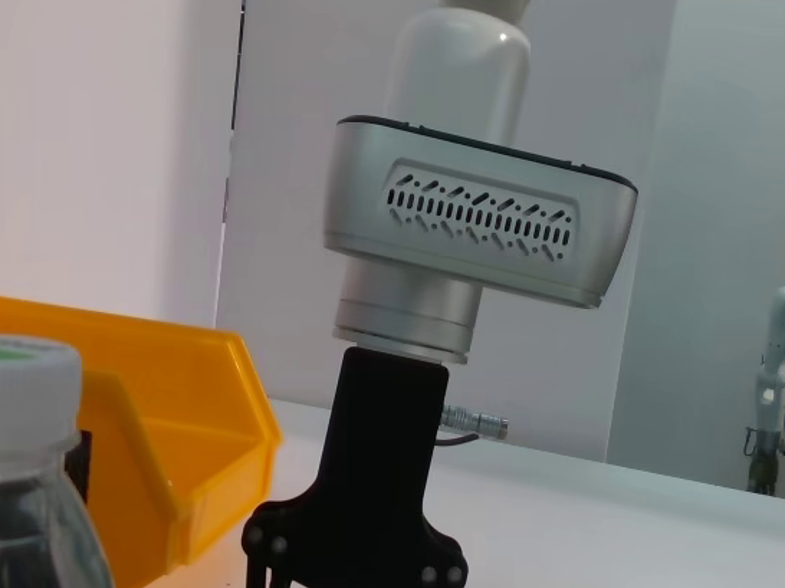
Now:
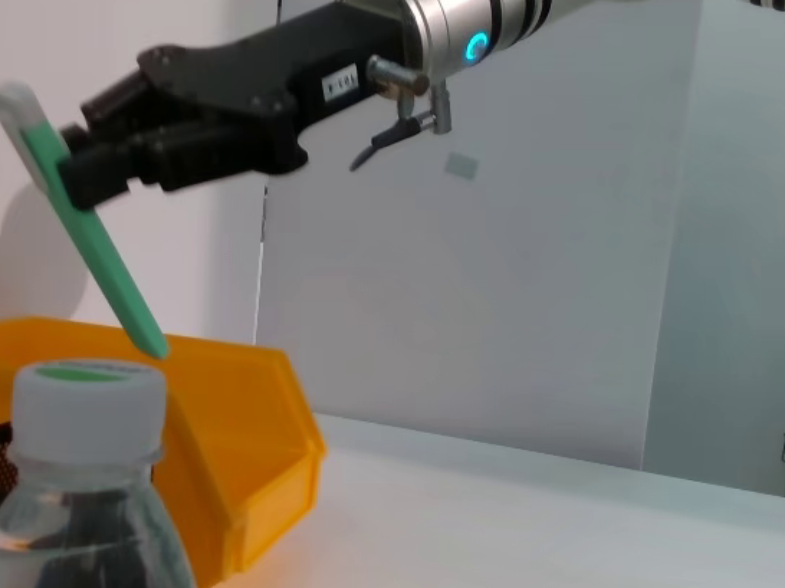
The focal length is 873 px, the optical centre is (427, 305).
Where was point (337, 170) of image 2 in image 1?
[302, 151]
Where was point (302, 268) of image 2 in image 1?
[265, 251]
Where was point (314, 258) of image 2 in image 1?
[277, 241]
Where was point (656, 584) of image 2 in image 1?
[616, 578]
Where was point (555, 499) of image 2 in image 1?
[517, 491]
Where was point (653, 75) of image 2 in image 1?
[626, 63]
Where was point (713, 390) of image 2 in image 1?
[679, 383]
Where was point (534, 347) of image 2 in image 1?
[500, 336]
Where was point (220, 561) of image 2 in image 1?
[164, 554]
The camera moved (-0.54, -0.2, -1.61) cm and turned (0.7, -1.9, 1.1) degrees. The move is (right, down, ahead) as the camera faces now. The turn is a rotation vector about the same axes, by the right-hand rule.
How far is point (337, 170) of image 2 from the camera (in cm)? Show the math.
Same point in image 1: (302, 151)
Lens distortion: small
Without the rotation = (302, 151) rotated by (-0.7, 1.9, -1.1) degrees = (329, 165)
Shift in x = 329 - 337 = -8 px, too small to triangulate
Depth by eye ≈ 88.9 cm
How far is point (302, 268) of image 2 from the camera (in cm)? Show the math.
Same point in image 1: (265, 251)
Lens distortion: small
Without the rotation = (265, 251) rotated by (-0.7, 1.9, -1.1) degrees = (294, 265)
Shift in x = 294 - 302 = -8 px, too small to triangulate
Depth by eye ≈ 91.0 cm
